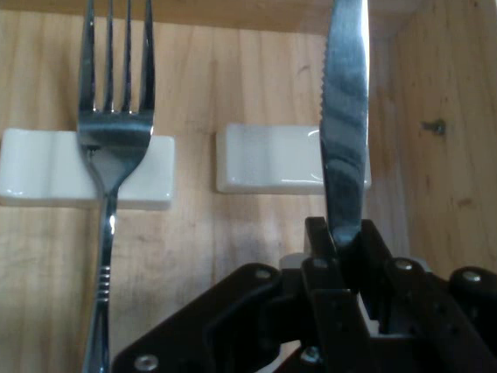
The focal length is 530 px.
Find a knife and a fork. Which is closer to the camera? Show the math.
Knife: at (347, 119), depth: about 16.3 cm
Fork: at (114, 154), depth: about 23.7 cm
Comparison: 16.3 < 23.7
Answer: knife
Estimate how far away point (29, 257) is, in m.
0.241
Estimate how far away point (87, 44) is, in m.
0.239
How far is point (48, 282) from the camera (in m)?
0.240
